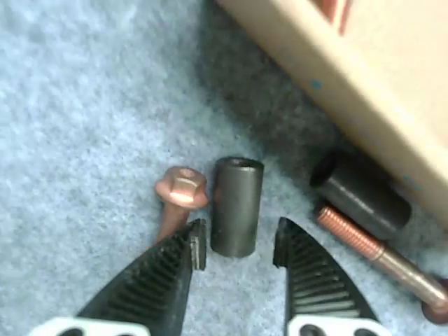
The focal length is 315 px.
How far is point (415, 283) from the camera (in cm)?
12.4
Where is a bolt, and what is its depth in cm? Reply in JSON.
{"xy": [180, 190], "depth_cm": 11.0}
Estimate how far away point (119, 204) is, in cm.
12.5
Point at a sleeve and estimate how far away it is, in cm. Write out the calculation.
Pixel: (236, 199)
Edges: (211, 205), (259, 209)
Span in the image = √((259 - 211)² + (209 - 205)²) = 48 px
Real span ≈ 1.8 cm
Depth = focal length · real span / span in the image = 315 · 1.8 / 48 = 11.8 cm
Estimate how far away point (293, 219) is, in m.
0.128
